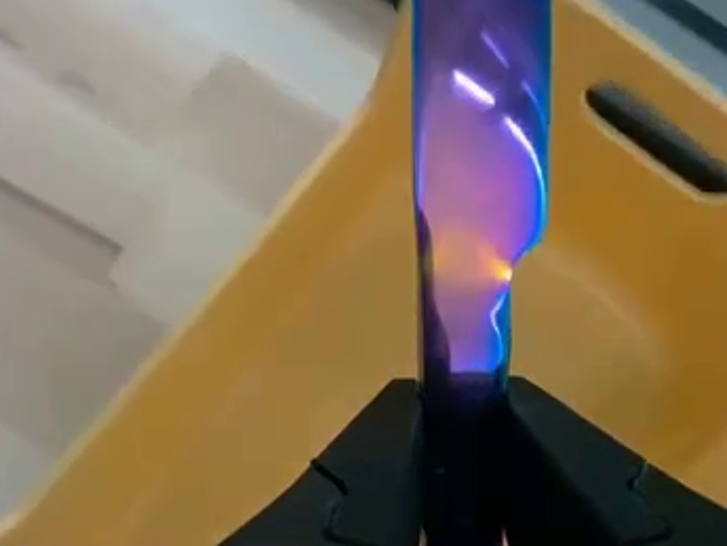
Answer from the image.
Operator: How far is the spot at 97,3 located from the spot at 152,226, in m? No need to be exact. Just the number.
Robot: 0.08
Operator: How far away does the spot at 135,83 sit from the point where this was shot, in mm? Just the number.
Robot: 222
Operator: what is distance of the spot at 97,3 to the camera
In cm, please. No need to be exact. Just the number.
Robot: 23
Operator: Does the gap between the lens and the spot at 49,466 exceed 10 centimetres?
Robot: yep
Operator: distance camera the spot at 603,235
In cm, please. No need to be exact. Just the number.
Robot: 21
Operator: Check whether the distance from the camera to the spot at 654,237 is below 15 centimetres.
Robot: nope
